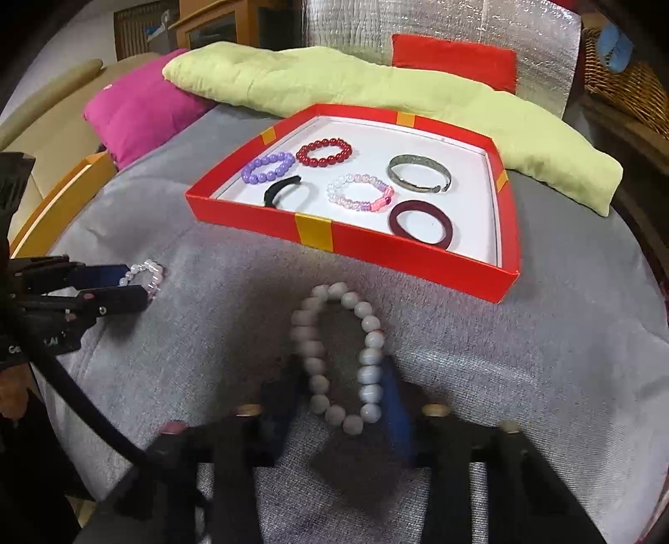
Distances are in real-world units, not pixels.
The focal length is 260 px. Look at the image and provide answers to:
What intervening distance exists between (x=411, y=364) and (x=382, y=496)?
0.225 feet

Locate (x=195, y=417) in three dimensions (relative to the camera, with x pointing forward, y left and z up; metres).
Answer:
(0.109, 0.076, -0.065)

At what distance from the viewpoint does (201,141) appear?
1.053 feet

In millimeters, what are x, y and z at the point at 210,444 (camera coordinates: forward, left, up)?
(62, 39, -46)

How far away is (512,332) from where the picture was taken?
133 mm

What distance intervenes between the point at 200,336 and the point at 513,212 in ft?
0.75

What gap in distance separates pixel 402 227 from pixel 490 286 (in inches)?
2.86

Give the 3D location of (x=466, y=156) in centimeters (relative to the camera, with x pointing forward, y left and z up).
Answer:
(26.2, -16.1, 17.5)

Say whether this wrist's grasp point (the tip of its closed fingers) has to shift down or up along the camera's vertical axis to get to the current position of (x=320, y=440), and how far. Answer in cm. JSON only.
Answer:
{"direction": "down", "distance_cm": 3.1}

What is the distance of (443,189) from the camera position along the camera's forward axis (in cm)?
20.5

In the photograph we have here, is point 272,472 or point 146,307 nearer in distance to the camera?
point 272,472

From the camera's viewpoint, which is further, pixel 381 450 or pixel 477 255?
pixel 477 255

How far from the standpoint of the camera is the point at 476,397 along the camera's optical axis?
0.11m

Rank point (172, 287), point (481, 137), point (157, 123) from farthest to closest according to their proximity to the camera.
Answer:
point (157, 123)
point (481, 137)
point (172, 287)

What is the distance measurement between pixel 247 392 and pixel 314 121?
1.209 feet

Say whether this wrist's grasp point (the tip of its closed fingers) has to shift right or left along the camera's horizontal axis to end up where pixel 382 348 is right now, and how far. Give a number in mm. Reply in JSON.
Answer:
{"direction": "right", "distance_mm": 22}

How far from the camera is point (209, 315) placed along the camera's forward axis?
145mm

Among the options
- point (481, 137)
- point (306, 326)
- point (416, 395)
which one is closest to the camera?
point (416, 395)

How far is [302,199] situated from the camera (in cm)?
20.4

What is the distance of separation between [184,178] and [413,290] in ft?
0.97

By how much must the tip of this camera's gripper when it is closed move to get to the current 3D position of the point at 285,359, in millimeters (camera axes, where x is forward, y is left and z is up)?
(-1, 29, 3)

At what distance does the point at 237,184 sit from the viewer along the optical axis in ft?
0.76

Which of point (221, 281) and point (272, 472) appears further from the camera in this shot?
point (221, 281)

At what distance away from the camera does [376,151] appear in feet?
0.84

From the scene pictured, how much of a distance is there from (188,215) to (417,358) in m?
0.23

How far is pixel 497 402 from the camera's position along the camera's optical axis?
0.11 metres

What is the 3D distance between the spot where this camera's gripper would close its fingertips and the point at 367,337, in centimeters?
2.0
